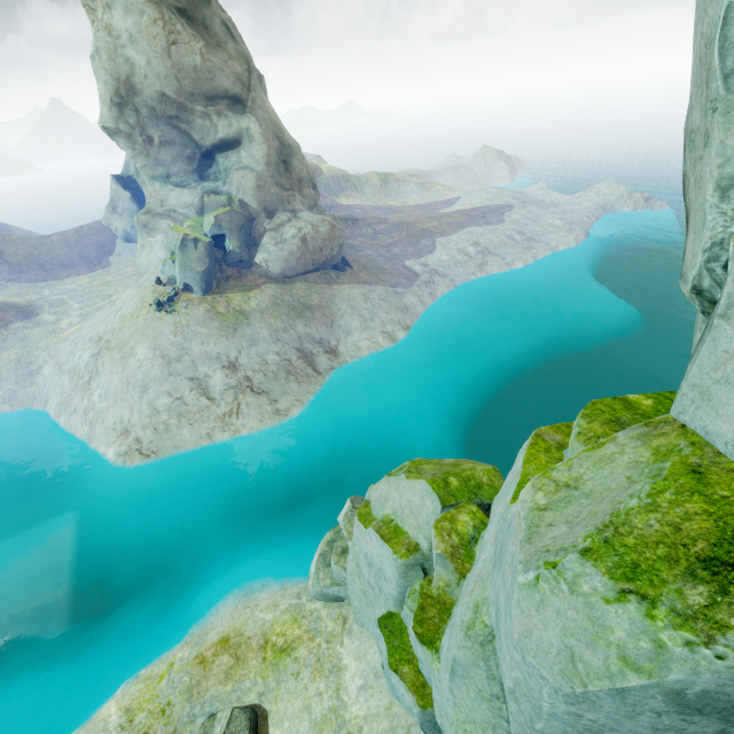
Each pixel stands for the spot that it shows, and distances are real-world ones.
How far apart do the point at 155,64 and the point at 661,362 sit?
2098 inches

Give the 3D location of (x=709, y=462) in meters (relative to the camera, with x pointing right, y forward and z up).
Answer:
(2.18, 2.34, -0.61)

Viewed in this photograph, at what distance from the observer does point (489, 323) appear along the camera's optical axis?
3516 centimetres

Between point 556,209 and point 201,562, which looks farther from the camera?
point 556,209

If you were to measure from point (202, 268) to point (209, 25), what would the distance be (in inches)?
828

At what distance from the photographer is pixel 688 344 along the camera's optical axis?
1692 inches

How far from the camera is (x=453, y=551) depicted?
6.20 meters

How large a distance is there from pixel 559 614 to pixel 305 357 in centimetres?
2687

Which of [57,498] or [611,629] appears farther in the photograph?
[57,498]

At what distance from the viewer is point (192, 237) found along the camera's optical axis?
26719mm

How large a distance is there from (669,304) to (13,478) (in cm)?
7297

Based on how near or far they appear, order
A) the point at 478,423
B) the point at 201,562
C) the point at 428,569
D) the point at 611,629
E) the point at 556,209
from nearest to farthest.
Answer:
1. the point at 611,629
2. the point at 428,569
3. the point at 201,562
4. the point at 478,423
5. the point at 556,209

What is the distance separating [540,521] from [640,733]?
1.30 m

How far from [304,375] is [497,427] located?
1675 cm

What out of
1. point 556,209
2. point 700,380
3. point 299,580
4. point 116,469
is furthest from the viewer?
point 556,209

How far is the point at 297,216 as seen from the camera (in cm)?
3306

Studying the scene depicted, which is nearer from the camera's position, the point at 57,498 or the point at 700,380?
the point at 700,380

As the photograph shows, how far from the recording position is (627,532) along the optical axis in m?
2.27

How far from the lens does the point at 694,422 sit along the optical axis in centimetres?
255

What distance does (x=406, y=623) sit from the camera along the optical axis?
31.3 feet

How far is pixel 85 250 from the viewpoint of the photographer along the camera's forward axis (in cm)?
4953

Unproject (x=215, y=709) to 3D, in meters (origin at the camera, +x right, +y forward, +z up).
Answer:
(-5.32, 12.85, -11.99)

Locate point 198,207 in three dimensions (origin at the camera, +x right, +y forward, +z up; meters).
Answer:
(-13.92, 30.41, 13.26)
